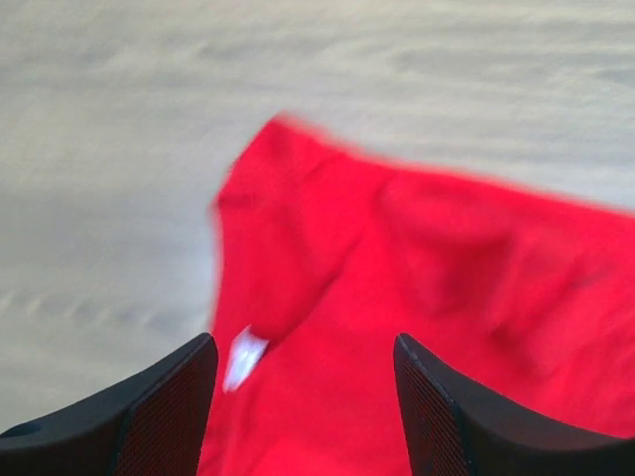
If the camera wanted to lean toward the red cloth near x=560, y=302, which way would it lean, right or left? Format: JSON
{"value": "right"}
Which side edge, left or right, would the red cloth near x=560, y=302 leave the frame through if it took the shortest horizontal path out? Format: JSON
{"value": "right"}
